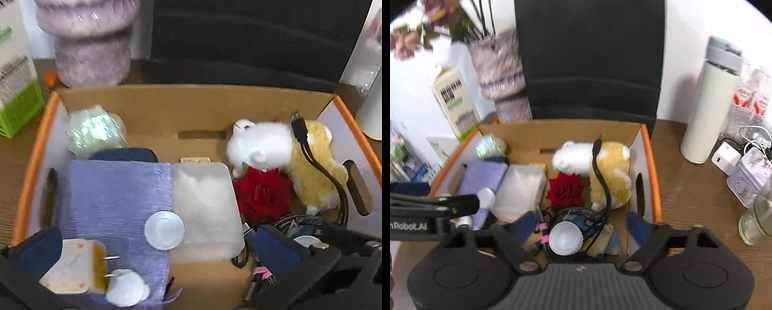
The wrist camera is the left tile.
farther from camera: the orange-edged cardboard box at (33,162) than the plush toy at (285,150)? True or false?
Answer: false
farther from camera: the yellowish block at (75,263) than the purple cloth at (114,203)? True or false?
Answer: false
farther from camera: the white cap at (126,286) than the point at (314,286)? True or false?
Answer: true
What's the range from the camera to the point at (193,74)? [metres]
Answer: I'd estimate 0.37 m.
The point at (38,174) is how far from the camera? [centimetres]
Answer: I'd say 22 cm.
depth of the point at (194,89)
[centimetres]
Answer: Maybe 31 cm.
